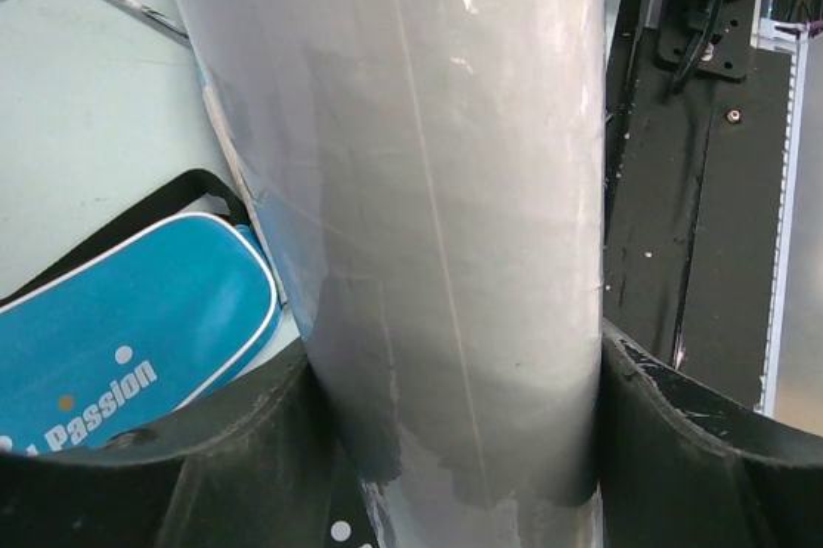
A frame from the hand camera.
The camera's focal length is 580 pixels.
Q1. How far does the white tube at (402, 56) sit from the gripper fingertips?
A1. 90 mm.

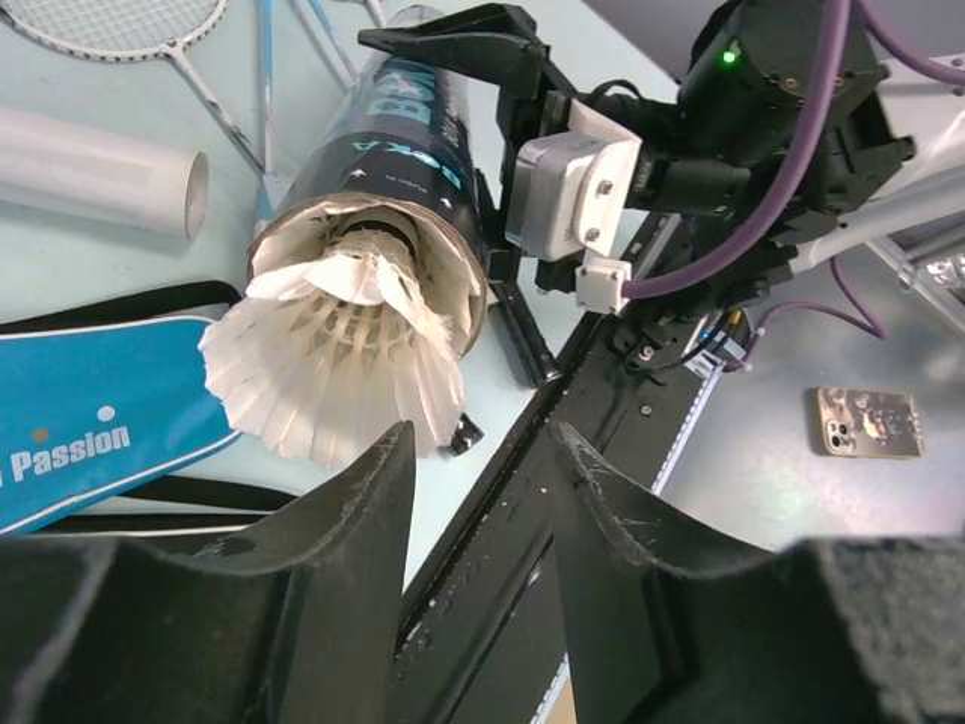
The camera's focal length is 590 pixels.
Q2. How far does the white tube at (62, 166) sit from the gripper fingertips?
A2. 411 mm.

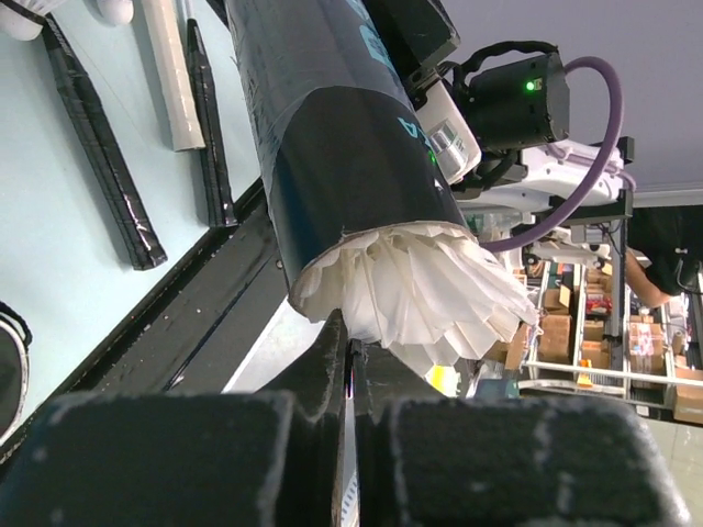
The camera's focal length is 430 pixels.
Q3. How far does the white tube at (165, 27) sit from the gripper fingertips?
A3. 375 mm.

